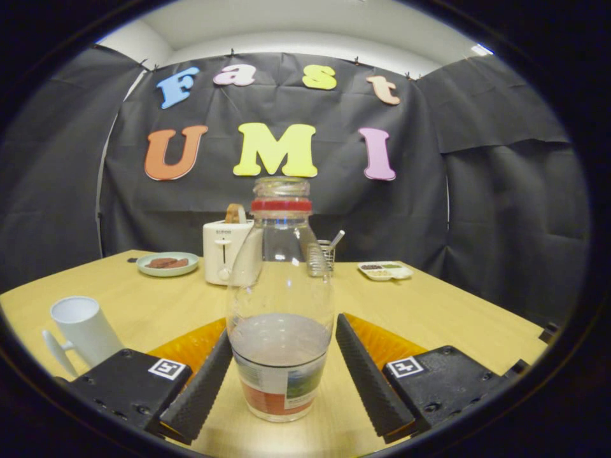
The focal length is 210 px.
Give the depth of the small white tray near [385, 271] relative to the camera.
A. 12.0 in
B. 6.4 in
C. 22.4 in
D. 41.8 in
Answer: C. 22.4 in
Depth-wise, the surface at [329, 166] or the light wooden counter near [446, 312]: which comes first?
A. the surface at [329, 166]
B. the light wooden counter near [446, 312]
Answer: B. the light wooden counter near [446, 312]
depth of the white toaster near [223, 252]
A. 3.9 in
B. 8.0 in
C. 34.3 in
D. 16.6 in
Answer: D. 16.6 in
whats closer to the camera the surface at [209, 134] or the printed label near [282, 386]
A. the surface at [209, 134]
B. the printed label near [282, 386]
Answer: B. the printed label near [282, 386]
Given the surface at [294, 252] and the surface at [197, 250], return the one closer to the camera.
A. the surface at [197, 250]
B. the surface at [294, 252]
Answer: B. the surface at [294, 252]
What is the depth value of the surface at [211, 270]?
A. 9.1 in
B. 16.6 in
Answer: B. 16.6 in
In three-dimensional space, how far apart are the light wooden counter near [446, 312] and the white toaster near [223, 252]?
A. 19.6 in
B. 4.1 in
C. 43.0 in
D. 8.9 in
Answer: A. 19.6 in
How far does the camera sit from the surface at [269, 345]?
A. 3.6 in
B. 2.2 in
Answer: A. 3.6 in
